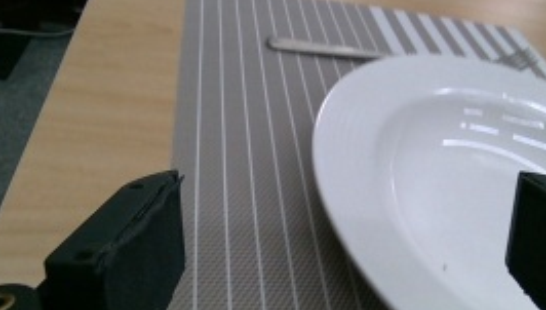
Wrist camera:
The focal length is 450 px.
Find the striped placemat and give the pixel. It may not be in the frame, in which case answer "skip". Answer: (x=265, y=235)
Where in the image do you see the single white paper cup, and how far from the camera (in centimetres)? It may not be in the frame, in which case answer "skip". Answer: skip
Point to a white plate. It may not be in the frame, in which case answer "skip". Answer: (x=491, y=181)
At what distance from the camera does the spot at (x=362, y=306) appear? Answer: 17.6 centimetres
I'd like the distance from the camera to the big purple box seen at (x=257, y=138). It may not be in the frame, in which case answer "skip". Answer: skip
